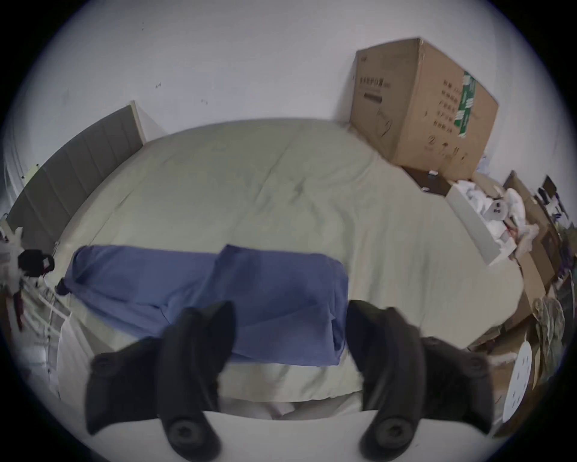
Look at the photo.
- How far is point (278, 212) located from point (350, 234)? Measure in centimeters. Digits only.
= 14.6
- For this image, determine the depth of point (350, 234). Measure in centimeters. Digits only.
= 30.8
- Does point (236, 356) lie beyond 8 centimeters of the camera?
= yes
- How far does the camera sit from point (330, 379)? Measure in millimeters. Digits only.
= 156
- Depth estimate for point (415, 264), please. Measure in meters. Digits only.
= 0.261
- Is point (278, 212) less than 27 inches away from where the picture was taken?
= yes
